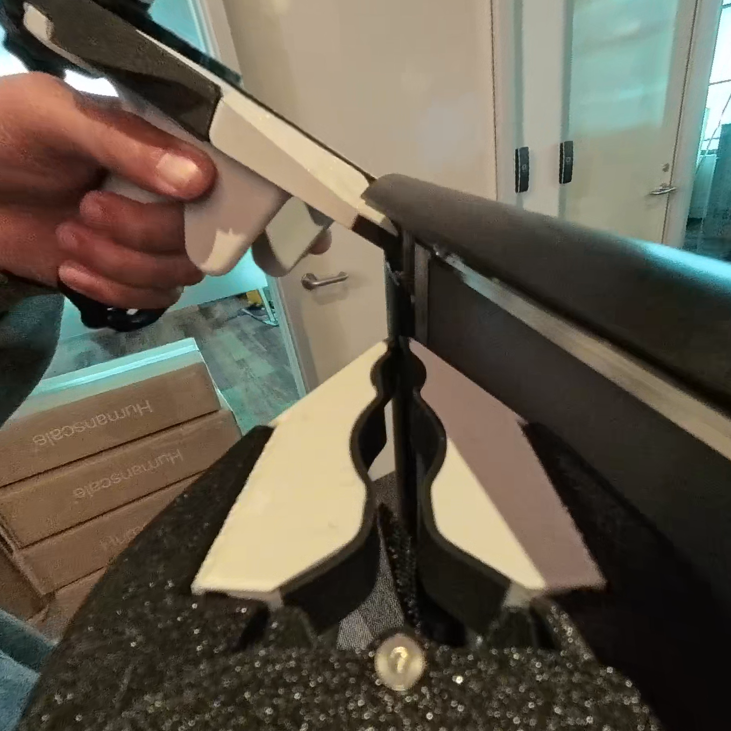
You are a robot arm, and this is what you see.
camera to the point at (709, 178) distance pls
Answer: 3.66 m
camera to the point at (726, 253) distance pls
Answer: 3.55 m
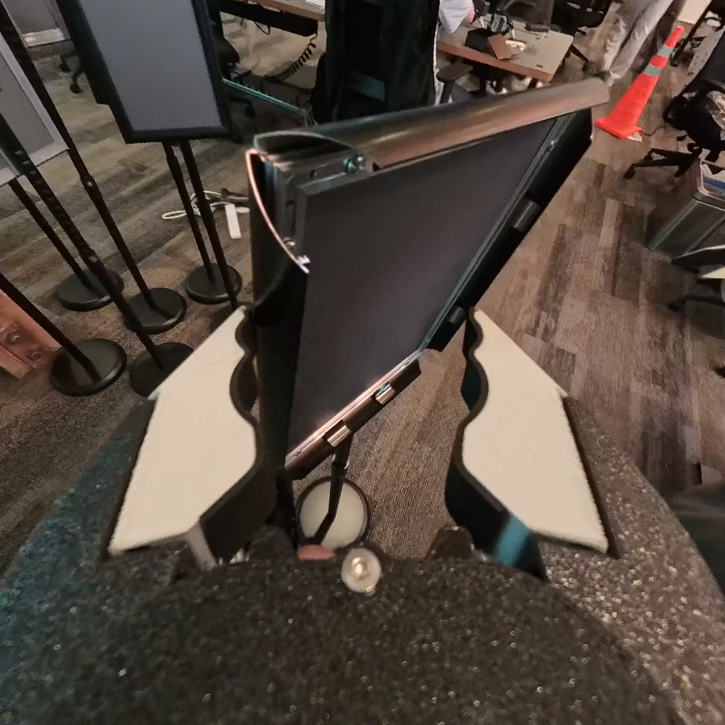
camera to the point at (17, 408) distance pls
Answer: 1.27 m
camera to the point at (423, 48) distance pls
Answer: 1.25 m
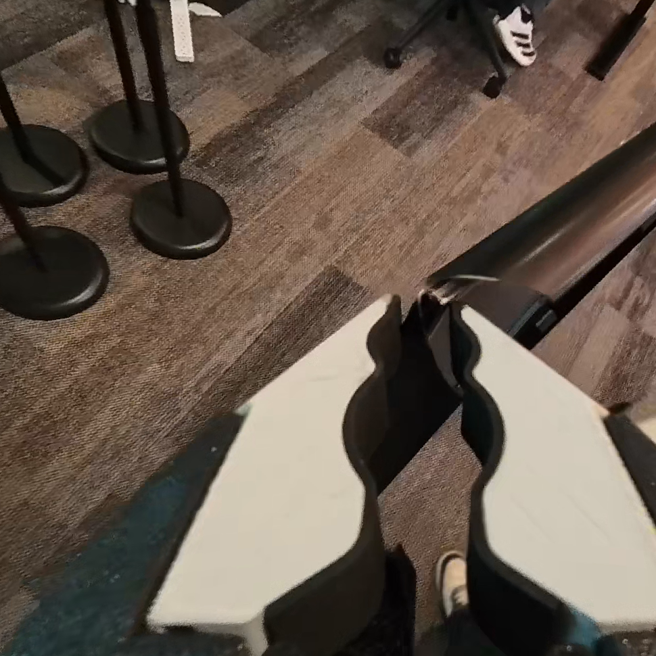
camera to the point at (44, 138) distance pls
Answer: 1.59 m
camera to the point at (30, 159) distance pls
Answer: 1.54 m
